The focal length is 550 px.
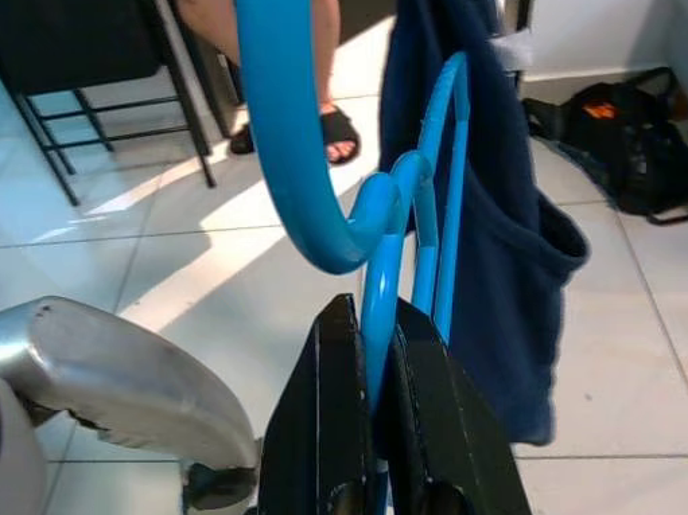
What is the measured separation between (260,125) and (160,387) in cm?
43.7

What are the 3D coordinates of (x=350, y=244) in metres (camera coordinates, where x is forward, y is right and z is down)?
(0.070, 0.001, -0.002)

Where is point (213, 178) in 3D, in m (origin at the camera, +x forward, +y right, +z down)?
(1.290, -0.314, -0.191)

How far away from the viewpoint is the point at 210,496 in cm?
59.9

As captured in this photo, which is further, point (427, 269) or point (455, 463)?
point (427, 269)

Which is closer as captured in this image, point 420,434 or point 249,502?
point 420,434

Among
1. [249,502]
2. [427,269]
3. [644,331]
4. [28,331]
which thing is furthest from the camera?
[644,331]

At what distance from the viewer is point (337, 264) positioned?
0.230ft

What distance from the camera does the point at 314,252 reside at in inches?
2.72

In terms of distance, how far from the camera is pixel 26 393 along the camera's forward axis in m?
0.376

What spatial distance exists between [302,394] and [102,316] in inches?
16.28

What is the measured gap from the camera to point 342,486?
64mm

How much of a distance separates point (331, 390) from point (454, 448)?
0.056ft

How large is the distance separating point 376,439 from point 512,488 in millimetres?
20

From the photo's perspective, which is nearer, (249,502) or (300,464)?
(300,464)

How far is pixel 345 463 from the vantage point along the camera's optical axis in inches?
2.61

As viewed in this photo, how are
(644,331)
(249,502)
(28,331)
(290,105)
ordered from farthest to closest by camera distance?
1. (644,331)
2. (249,502)
3. (28,331)
4. (290,105)

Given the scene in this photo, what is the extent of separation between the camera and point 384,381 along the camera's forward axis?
8.2 cm

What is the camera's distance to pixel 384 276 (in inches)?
3.38

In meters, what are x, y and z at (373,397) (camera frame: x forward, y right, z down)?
(0.081, 0.004, 0.020)

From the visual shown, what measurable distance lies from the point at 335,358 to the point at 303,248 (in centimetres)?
1.8

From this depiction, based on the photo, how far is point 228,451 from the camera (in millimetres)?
551
